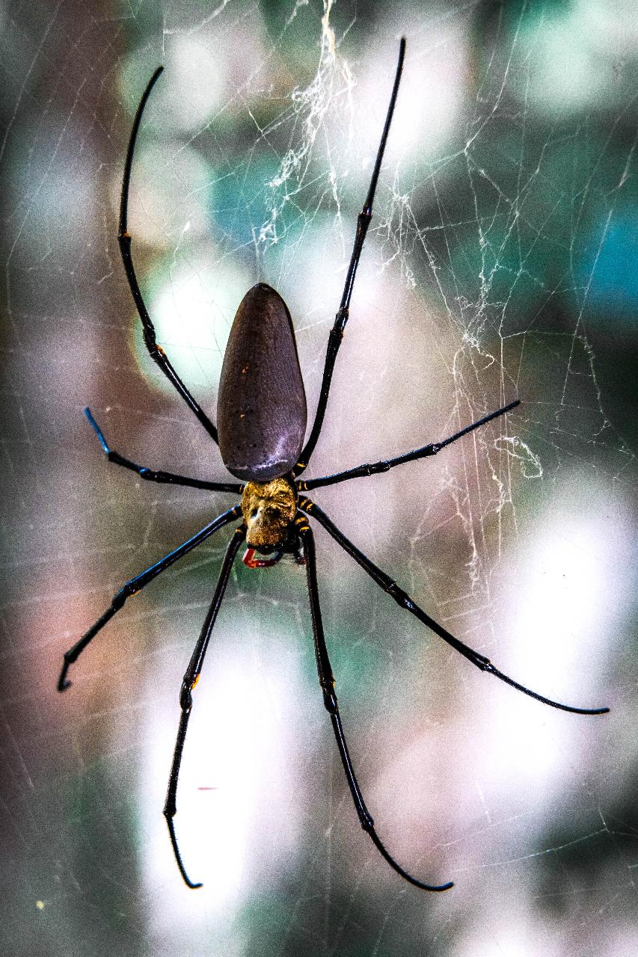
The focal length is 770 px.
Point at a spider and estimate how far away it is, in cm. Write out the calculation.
Location: (270, 481)
Endpoints: (161, 67), (402, 877)
Size in the image = sqrt((402 - 161)^2 + (877 - 67)^2) = 845 px
True size: about 12.0 cm
Distance from the camera = focal length * true size / size in the image = 770 * 12.0 / 845 = 10.9 cm
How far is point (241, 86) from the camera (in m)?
0.142
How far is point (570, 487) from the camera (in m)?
0.143
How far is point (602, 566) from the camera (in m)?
0.156
